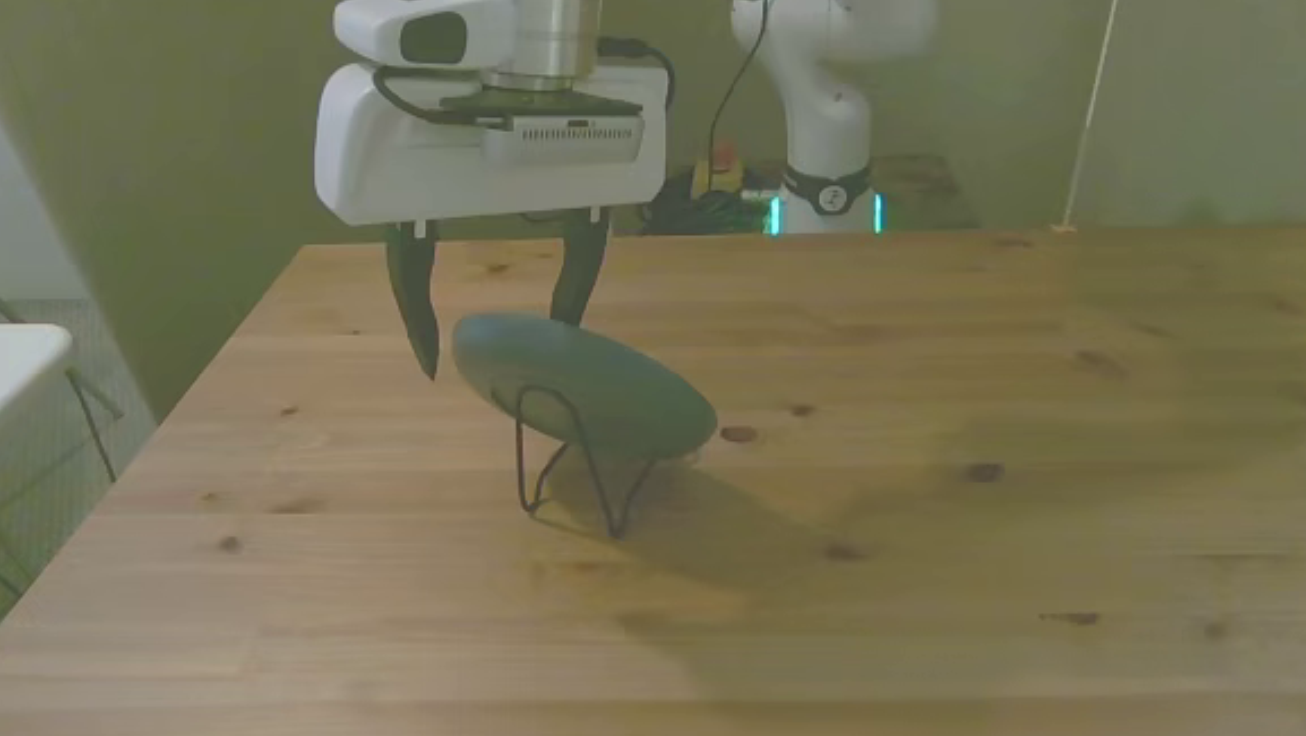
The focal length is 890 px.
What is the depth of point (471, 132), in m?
0.460
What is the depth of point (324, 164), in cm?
42.9
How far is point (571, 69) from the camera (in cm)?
45.3
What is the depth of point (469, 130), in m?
0.459
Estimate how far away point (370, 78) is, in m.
0.410
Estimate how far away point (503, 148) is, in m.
0.472
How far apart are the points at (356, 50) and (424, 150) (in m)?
0.056
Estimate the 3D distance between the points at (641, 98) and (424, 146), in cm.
13.1
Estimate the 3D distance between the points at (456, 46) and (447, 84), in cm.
2.0
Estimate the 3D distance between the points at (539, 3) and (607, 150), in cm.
10.6
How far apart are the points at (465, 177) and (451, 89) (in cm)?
5.1
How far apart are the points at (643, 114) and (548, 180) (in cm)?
7.0
